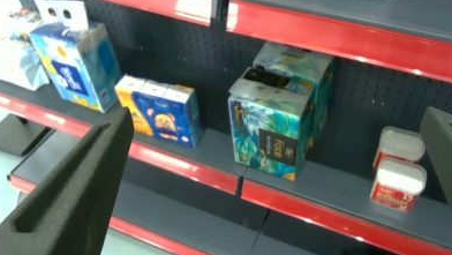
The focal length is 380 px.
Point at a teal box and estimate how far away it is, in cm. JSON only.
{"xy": [75, 52], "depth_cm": 73.2}
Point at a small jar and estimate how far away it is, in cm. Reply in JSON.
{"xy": [398, 186], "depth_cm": 65.9}
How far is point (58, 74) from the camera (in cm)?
80.4
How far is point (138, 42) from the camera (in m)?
0.945
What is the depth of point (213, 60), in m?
0.901
